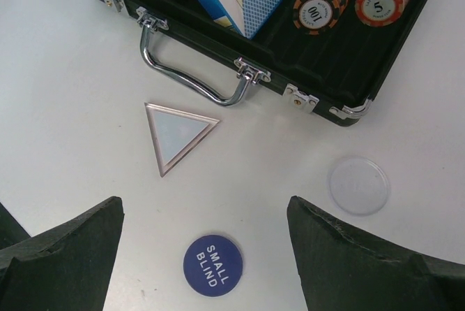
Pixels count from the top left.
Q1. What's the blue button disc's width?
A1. 4.8 centimetres

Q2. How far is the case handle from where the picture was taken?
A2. 24.9 centimetres

